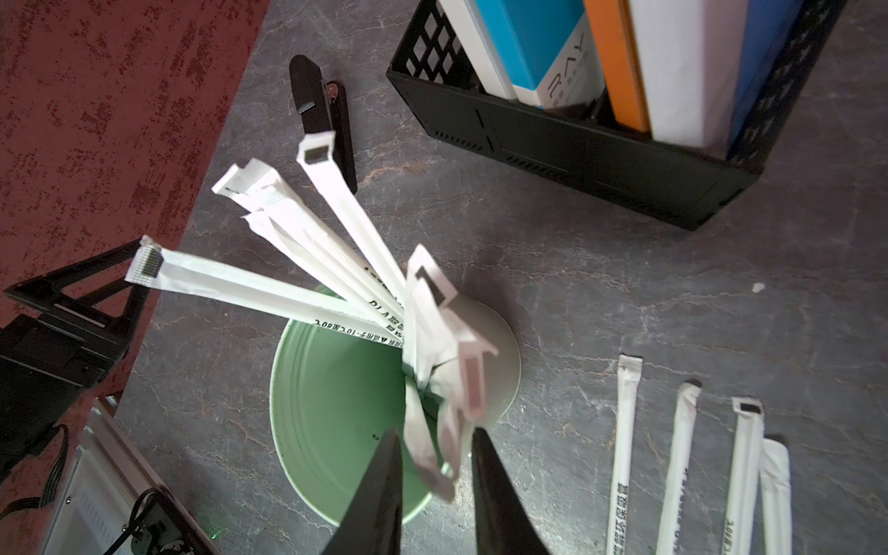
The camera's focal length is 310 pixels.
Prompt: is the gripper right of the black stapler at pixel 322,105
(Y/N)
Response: Y

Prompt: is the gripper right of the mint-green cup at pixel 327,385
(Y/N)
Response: Y

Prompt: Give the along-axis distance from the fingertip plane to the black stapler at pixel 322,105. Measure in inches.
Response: 12.7

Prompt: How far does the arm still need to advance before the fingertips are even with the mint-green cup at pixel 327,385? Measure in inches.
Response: 3.0

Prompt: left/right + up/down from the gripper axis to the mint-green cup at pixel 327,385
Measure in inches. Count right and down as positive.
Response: [-2.7, 2.1]

